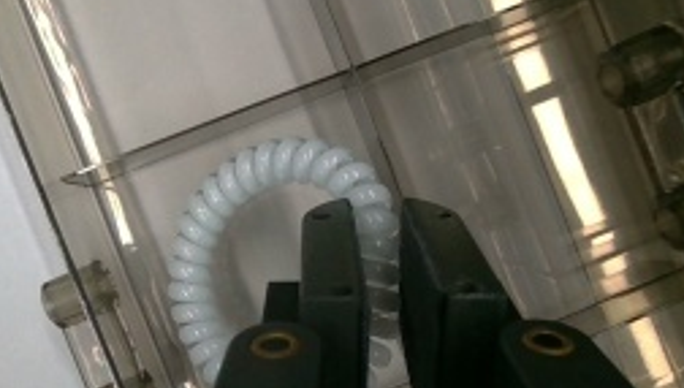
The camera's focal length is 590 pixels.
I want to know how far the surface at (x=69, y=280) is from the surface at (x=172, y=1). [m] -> Roughly 0.069 meters.
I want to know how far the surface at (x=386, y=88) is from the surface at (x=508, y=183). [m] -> Roughly 0.039 meters.
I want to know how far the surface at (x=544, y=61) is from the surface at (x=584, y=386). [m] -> Roughly 0.106 meters.
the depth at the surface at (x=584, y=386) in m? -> Roughly 0.062 meters.
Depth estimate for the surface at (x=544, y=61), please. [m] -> Roughly 0.150 meters.
